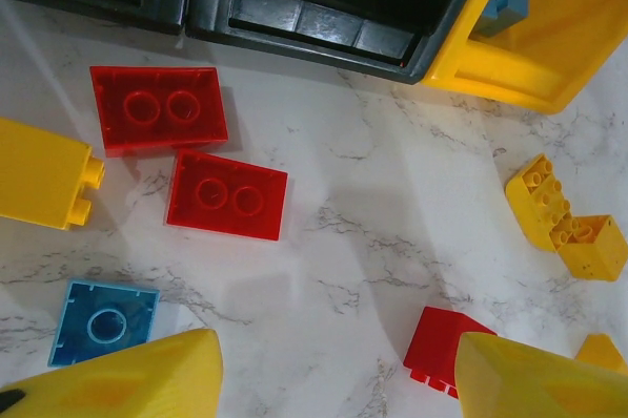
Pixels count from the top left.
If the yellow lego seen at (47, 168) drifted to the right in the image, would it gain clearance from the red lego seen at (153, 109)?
no
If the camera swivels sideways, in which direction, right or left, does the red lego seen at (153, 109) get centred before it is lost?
left
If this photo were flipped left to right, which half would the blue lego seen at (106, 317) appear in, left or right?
right
